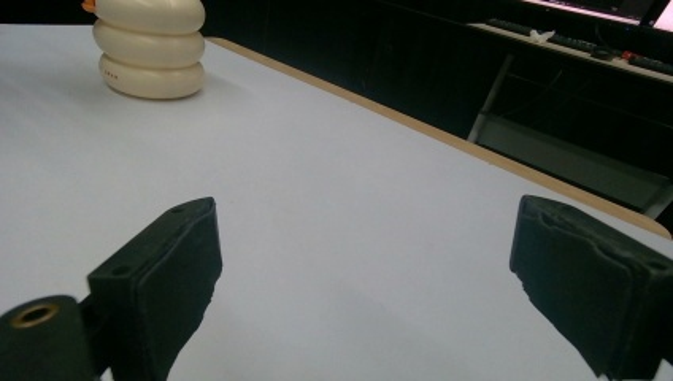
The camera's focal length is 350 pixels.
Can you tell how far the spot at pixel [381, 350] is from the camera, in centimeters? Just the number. 17.5
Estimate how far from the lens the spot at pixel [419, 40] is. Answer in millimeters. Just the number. 1499
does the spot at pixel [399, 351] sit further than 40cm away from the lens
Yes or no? No.
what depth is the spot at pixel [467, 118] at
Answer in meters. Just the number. 1.639
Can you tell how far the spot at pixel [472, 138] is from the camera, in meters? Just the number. 1.653
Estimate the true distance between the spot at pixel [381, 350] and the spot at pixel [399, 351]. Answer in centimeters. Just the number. 0.9
